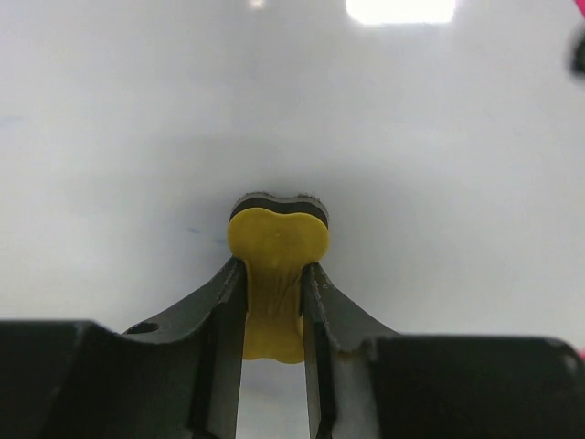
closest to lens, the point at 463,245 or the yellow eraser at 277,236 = yellow eraser at 277,236
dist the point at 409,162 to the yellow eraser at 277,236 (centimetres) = 5.7
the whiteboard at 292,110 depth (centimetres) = 12.7
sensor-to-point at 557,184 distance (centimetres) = 13.8
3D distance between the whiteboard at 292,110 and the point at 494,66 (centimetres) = 6.8
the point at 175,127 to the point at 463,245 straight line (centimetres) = 12.6
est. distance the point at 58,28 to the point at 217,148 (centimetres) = 6.3
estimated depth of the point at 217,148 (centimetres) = 13.4
